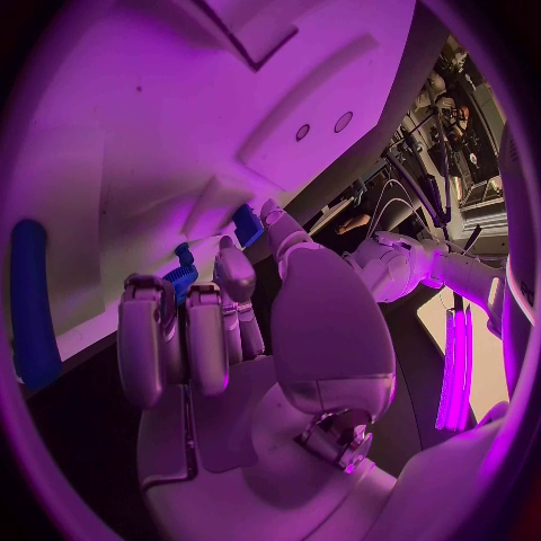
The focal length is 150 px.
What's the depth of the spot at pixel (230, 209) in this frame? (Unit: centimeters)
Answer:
12.2 cm or so.
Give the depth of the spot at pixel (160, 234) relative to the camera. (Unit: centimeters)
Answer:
Its depth is about 9.3 cm.
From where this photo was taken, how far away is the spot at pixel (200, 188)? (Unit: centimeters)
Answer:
Its depth is about 8.8 cm.
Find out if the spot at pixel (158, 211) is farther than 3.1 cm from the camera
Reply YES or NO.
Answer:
YES
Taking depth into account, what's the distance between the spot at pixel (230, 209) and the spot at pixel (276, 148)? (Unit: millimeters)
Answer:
The distance is about 55 mm.
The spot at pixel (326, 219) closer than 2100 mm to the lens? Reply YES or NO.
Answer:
YES
